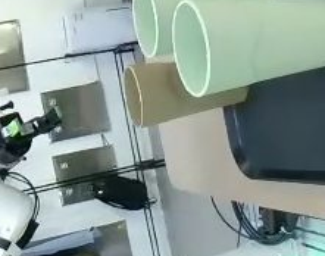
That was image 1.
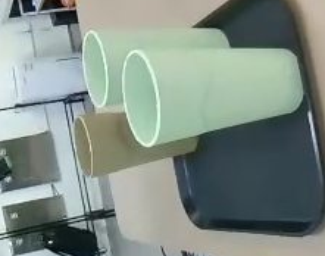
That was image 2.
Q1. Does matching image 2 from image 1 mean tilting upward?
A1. yes

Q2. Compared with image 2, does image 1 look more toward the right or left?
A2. left

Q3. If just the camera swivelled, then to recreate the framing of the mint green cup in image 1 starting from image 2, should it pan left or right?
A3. left

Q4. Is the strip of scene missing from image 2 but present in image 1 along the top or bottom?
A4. bottom

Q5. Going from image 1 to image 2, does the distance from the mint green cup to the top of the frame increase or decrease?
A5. increase

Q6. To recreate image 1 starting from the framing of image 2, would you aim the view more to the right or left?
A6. left

